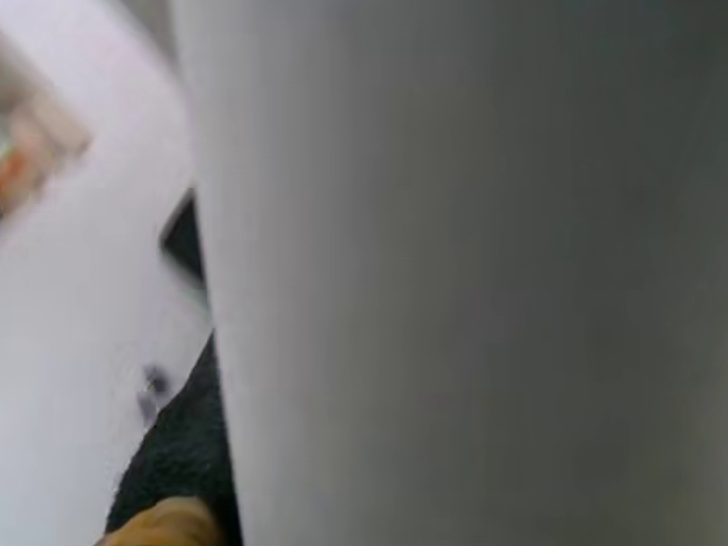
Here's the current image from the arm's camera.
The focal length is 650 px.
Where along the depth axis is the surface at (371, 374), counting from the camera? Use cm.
approx. 5.2 cm
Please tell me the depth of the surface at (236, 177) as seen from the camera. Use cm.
approx. 5.1 cm
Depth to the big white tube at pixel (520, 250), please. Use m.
approx. 0.044 m
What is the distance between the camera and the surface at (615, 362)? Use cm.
approx. 4.8 cm
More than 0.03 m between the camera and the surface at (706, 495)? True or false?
true
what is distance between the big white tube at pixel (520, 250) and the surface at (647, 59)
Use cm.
approx. 1.4 cm
